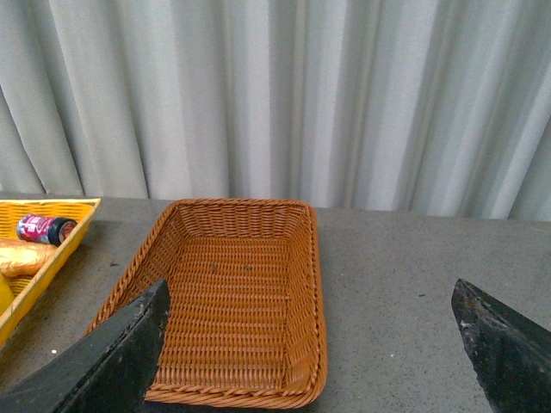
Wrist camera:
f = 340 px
- distance from camera to the pale curtain at (275, 95)?
- around 0.613 m
- The pale curtain at (275, 95) from the spot at (536, 265), distance?
- around 0.518 m
- What is the depth value of the spot at (477, 59)?
- around 0.559 m
